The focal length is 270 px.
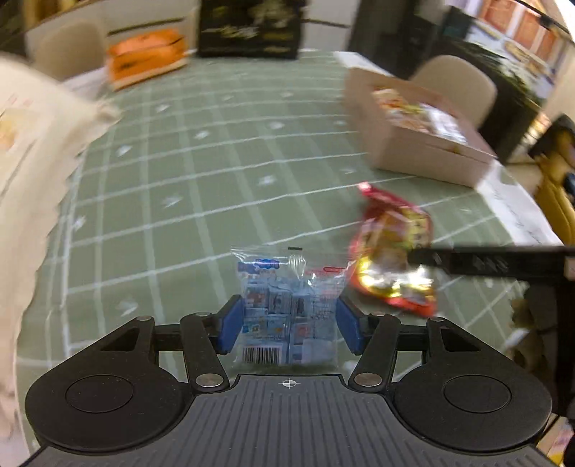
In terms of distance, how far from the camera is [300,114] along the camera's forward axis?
35.7 cm

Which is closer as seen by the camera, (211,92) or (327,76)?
(211,92)

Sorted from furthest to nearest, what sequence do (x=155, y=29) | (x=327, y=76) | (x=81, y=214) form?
(x=155, y=29) → (x=327, y=76) → (x=81, y=214)

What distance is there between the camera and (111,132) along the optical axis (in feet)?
0.92

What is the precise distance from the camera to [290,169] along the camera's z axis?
0.28m

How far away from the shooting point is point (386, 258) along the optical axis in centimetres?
22.0

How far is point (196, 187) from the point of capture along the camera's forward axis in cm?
24.7

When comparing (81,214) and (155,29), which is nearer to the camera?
(81,214)

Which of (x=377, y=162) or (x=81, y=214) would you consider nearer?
(x=81, y=214)

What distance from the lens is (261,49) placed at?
0.47 metres

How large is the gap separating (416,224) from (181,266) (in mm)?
218

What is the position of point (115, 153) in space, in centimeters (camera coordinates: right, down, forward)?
(-20.3, -9.9, 25.8)

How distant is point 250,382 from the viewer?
0.06 meters

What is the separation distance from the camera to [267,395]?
0.06 meters

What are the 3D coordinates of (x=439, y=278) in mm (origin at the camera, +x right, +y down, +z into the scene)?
(149, 41, 233)

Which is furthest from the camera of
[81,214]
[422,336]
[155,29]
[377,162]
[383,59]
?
[383,59]

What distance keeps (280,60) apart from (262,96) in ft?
0.67

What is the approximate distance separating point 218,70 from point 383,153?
348 mm

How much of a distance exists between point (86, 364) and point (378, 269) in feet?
0.68

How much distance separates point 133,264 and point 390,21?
321.8 cm

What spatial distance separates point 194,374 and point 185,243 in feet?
0.54

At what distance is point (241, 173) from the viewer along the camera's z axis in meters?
0.27

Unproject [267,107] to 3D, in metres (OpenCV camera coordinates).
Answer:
(-0.029, -0.187, 0.354)
